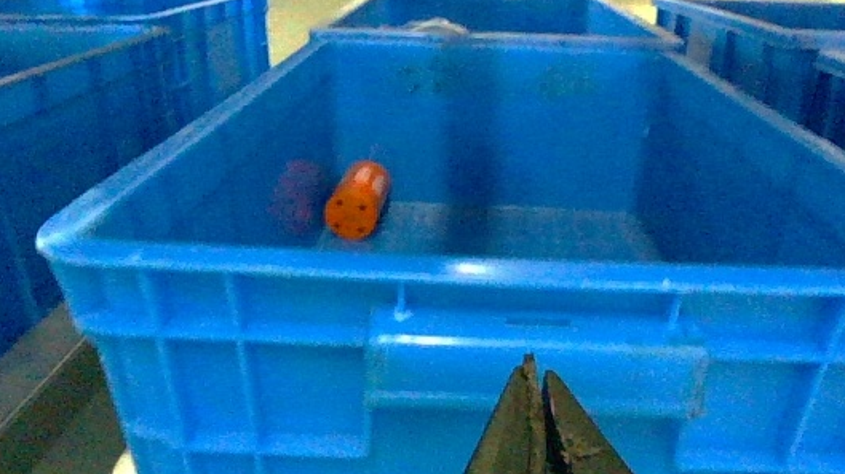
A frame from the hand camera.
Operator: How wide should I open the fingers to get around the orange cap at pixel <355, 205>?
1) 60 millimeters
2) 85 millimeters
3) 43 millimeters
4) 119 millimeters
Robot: 3
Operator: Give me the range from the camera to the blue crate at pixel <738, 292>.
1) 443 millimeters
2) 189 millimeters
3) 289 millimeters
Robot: 2
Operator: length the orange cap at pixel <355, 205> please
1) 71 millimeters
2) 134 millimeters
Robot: 1
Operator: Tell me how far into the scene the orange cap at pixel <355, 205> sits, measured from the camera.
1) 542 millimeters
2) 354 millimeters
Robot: 1
